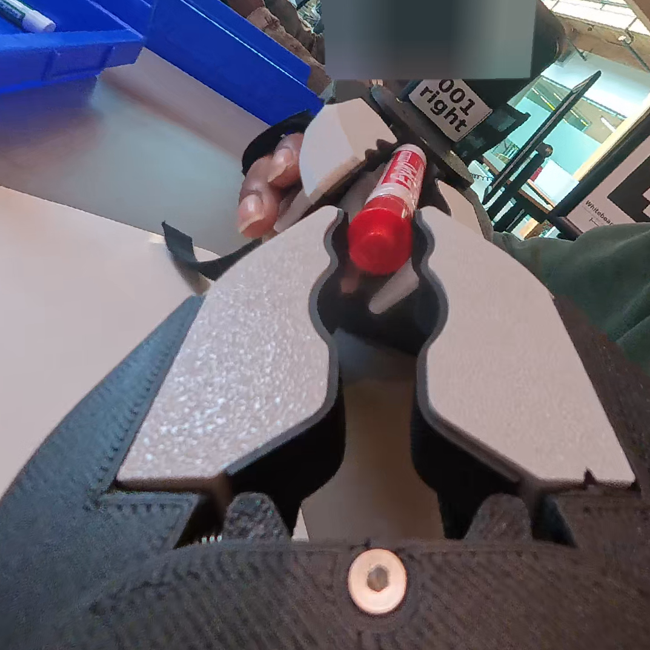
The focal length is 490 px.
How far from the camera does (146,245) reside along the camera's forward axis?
30.7cm

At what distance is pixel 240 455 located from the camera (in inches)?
2.81

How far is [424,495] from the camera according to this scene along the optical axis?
300 mm

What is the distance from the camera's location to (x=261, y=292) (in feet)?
0.320

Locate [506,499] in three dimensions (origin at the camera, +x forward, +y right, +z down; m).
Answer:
(0.063, 0.023, 0.021)

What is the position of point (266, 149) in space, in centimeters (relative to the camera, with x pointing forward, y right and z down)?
(25.6, -3.1, -9.6)

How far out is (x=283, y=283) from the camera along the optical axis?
9.9 centimetres

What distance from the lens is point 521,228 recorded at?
350.0 centimetres

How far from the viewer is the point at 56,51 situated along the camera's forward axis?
309 mm

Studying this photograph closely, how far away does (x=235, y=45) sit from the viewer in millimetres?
563

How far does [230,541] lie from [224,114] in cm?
57.7

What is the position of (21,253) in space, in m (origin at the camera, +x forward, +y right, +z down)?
(0.249, -0.143, -0.037)

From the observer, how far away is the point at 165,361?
0.086 meters

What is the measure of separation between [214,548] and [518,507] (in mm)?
36
